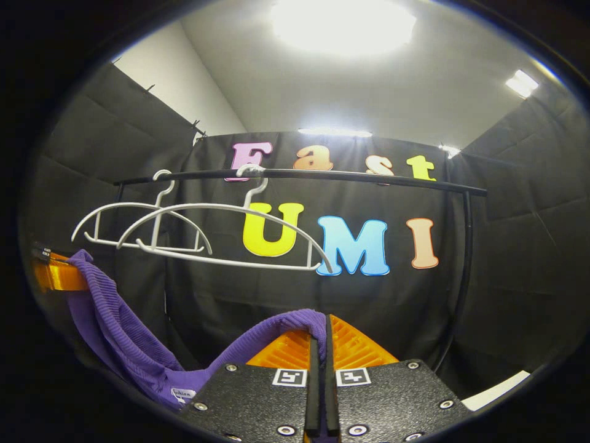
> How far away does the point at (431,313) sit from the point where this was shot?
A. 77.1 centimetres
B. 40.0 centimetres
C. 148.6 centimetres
A. 77.1 centimetres
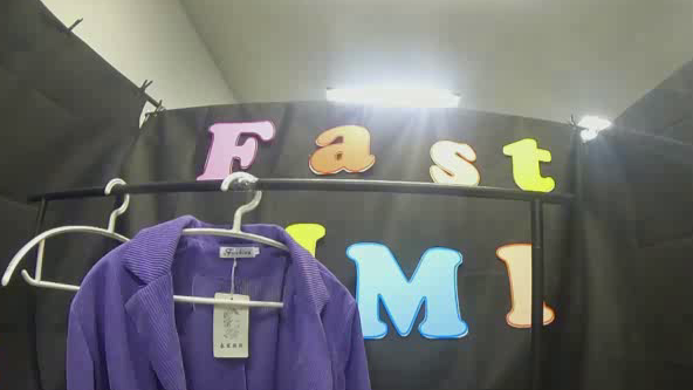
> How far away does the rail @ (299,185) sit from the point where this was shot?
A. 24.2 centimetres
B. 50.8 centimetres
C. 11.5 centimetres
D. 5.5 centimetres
B. 50.8 centimetres
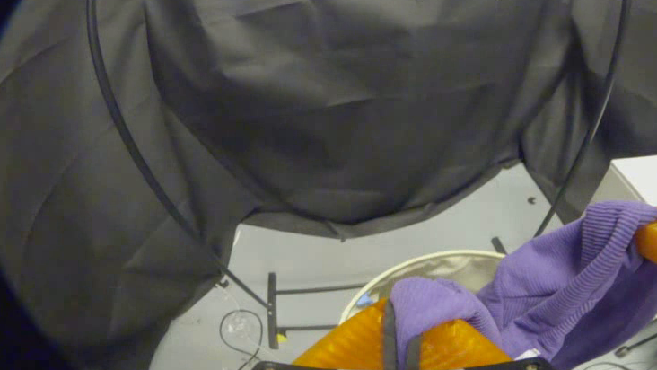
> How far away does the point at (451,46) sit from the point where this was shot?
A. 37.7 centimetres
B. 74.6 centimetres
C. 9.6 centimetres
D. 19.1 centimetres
B. 74.6 centimetres
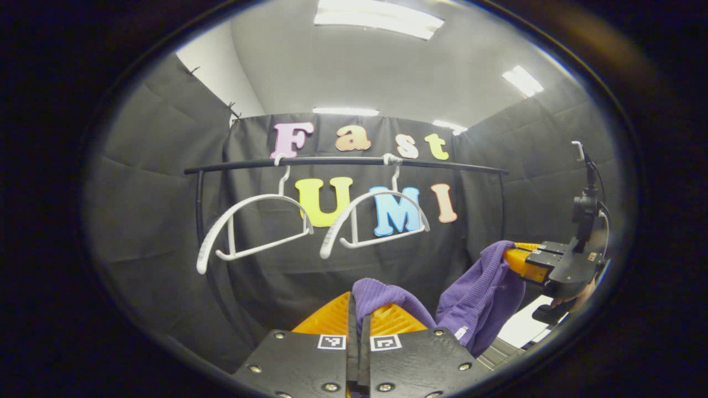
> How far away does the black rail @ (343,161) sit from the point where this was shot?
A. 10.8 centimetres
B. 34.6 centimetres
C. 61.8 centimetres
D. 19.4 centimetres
B. 34.6 centimetres
